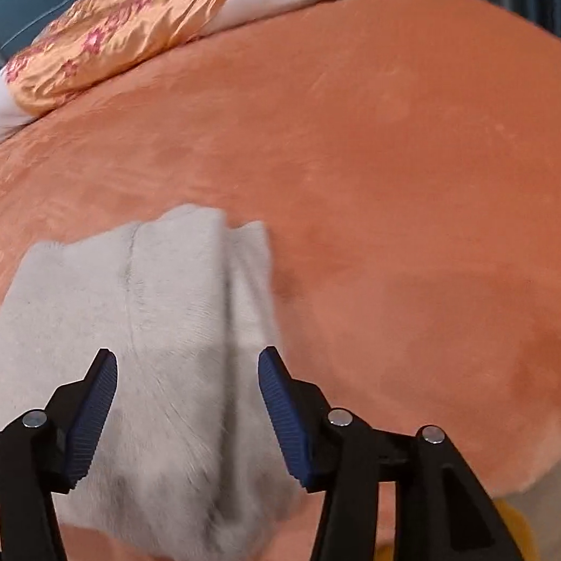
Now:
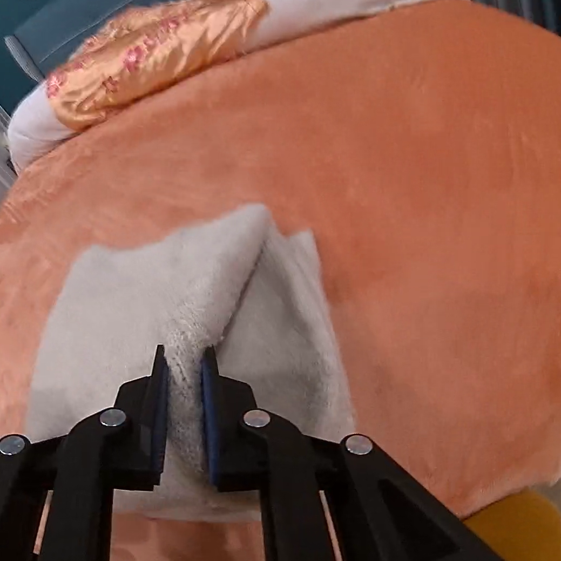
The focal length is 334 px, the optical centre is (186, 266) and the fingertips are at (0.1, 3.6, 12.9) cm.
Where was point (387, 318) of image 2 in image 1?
[340, 317]
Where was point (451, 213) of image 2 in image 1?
[416, 206]
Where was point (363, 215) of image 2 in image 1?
[320, 206]
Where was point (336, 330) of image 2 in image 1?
[283, 330]
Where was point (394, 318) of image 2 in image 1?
[348, 317]
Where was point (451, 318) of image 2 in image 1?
[411, 318]
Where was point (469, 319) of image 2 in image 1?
[431, 320]
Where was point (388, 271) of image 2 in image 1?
[343, 267]
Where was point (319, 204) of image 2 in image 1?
[273, 193]
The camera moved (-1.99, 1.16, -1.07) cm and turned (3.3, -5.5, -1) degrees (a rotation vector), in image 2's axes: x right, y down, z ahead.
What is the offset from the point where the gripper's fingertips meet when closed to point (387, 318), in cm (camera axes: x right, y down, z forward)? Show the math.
In image 1: (340, 317)
Lens distortion: too large to triangulate
Depth ≈ 21.0 cm
Right of the camera ≈ 14.8 cm
Down from the camera ≈ 3.8 cm
Offset = (right, down, depth) - fingertips = (14.8, 3.8, 21.0) - (0.1, 3.6, 12.9) = (14.7, 0.2, 8.1) cm
Between the fingers? no
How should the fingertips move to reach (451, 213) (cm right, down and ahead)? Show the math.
In image 1: (416, 206)
Lens distortion: too large to triangulate
Depth ≈ 22.2 cm
Right of the camera ≈ 23.4 cm
Down from the camera ≈ -4.7 cm
Offset = (right, down, depth) - fingertips = (23.4, -4.7, 22.2) - (0.1, 3.6, 12.9) = (23.3, -8.3, 9.3) cm
Between the fingers? no
